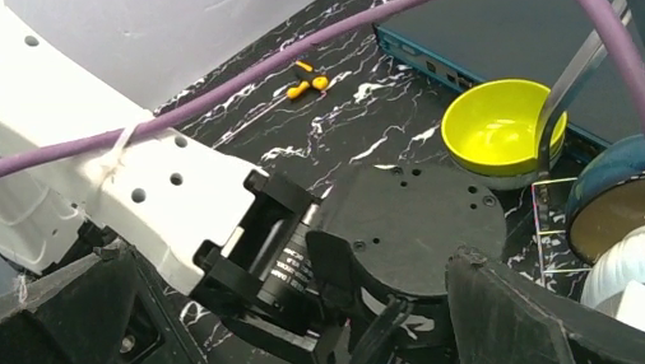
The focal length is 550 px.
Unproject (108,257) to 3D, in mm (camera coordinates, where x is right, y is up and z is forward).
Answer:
(-50, -18, 129)

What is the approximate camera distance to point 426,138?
646 millimetres

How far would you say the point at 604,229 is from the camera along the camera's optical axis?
39.6 cm

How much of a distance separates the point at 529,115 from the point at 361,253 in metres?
0.419

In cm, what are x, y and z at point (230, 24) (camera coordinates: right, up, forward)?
(-14.5, 24.7, 86.9)

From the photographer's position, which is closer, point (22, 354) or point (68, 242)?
point (22, 354)

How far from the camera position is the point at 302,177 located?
66.4cm

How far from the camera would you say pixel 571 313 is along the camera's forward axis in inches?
3.68

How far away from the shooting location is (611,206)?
380 millimetres

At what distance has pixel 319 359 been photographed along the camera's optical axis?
26.2 cm

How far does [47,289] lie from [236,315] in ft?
0.547

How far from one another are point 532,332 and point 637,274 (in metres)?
0.282

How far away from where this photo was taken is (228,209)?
26.4 cm

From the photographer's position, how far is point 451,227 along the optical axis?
195 millimetres

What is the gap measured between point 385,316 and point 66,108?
17.1 centimetres

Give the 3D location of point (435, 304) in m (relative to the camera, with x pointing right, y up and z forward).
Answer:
(0.037, -0.041, 0.183)

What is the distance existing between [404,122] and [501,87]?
14.3 centimetres

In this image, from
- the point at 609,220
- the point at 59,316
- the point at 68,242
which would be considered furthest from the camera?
the point at 68,242

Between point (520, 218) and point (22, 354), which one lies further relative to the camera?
point (520, 218)

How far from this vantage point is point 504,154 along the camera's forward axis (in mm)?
554

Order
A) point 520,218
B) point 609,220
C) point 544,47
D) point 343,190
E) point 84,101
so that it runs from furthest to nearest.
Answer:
point 544,47, point 520,218, point 609,220, point 84,101, point 343,190

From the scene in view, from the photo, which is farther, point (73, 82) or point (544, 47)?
point (544, 47)

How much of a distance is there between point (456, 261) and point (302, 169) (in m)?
0.537
